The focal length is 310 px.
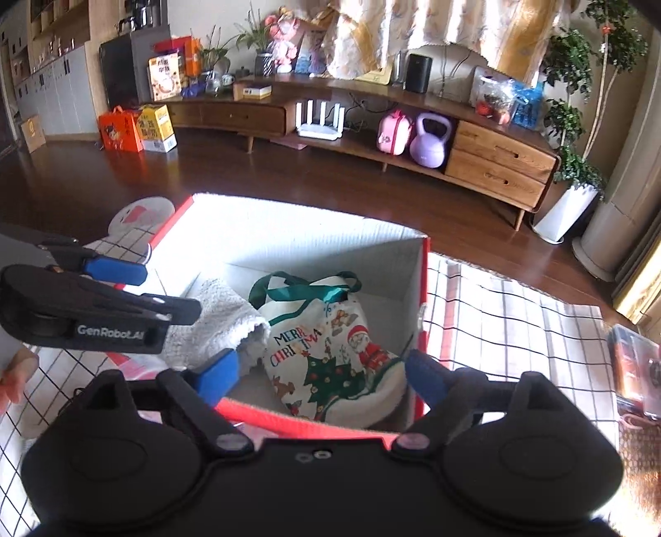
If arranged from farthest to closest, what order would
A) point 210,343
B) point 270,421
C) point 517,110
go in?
point 517,110 → point 210,343 → point 270,421

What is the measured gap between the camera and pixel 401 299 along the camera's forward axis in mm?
375

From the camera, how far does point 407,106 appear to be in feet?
4.293

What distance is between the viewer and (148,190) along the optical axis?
145.5 centimetres

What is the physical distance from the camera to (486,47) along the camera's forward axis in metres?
0.945

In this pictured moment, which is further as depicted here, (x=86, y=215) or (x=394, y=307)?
(x=86, y=215)

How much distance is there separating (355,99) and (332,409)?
5.748ft

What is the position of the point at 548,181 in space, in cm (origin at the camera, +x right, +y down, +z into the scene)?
(104.8, -47.2, 110.3)

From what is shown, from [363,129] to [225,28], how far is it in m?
1.169

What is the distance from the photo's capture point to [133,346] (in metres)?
0.119

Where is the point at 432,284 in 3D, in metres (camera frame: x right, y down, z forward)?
(0.149, 0.003, 0.406)

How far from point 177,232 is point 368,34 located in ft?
4.898

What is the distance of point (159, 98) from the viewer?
5.165ft

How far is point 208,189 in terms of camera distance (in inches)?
57.33

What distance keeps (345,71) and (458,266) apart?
1.430 m

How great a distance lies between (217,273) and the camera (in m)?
0.397

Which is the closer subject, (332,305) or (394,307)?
(332,305)

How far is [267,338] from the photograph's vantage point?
291 millimetres

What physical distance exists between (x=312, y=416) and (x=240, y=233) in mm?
231

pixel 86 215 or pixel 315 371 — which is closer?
pixel 315 371

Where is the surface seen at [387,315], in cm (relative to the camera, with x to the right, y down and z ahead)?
(7.6, 4.1, 36.4)

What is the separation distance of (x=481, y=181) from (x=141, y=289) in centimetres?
145.3

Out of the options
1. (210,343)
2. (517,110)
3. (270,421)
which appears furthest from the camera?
(517,110)
